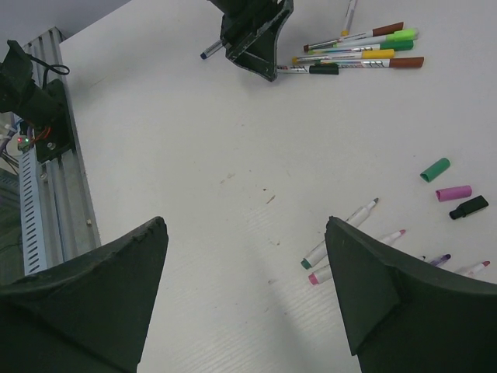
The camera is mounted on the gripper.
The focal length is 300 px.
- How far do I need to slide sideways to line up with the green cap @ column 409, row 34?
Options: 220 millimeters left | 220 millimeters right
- 220 millimeters right
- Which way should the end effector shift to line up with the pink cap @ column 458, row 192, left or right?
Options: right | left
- right
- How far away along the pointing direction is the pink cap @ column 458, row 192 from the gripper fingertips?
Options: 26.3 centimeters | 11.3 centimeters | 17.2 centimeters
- 11.3 centimeters
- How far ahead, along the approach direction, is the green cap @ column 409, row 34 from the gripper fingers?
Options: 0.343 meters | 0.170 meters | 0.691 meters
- 0.343 meters
